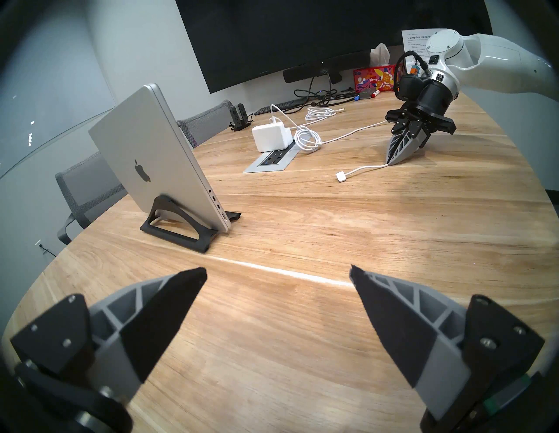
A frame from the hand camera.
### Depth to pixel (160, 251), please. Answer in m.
0.361 metres

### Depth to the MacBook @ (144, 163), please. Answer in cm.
32.1 centimetres

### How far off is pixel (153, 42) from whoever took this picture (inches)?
53.4 inches

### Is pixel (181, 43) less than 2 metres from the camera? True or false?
true

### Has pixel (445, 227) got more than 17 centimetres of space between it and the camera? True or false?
true

